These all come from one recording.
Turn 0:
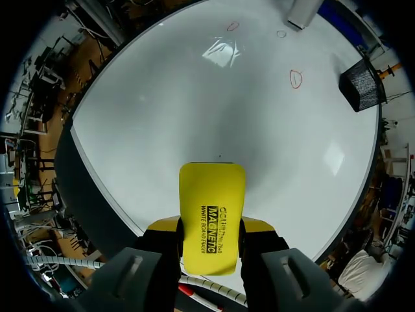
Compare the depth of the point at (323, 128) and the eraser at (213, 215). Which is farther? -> point at (323, 128)
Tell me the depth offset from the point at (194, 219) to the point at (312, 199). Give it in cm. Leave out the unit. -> 6.9
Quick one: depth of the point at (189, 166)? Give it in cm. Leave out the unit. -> 9.2
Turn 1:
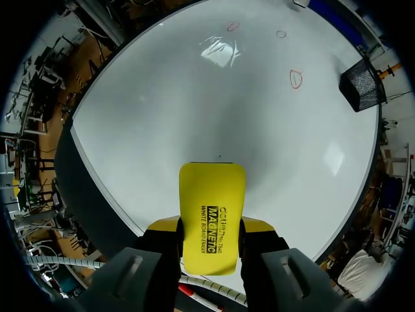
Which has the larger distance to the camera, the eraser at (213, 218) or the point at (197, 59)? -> point at (197, 59)
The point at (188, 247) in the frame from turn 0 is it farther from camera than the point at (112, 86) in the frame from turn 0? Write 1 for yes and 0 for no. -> 0
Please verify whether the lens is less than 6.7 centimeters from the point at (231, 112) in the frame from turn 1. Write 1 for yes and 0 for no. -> 0
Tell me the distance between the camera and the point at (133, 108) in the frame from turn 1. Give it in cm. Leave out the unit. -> 17.0
